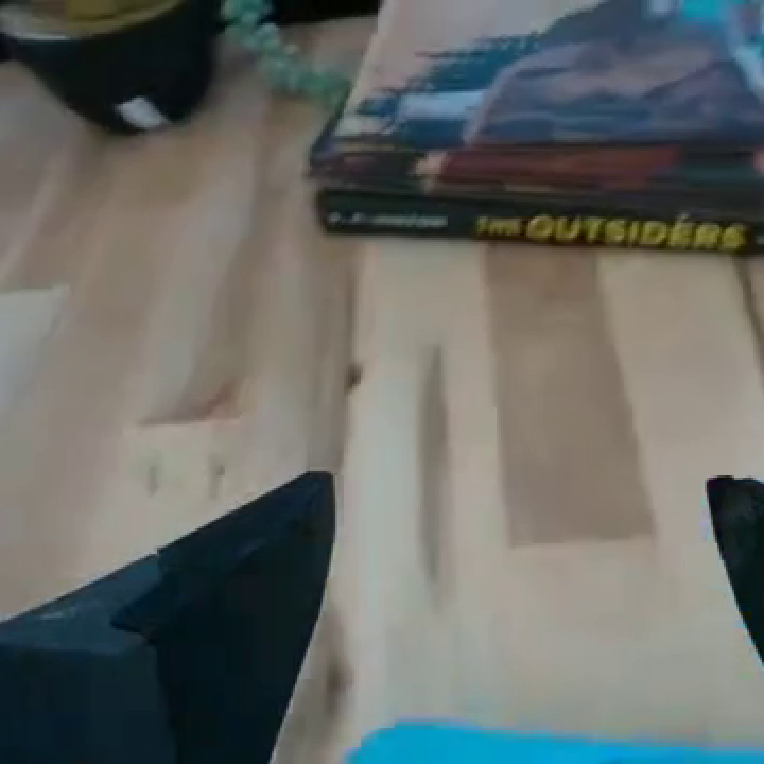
(1) How far is the printed paper book cover at 720,75 from my fingertips?
Solution: 24.1 cm.
(2) Vertical offset of the small trailing succulent w.r.t. gripper axis, tool frame.
Solution: 8.9 cm up.
(3) Would a 80 cm advance of the TCP along its approach vector fall short of the small trailing succulent? True or false?
Solution: False.
(4) For the next grasp on the small trailing succulent, shift left or shift right?
Solution: Left.
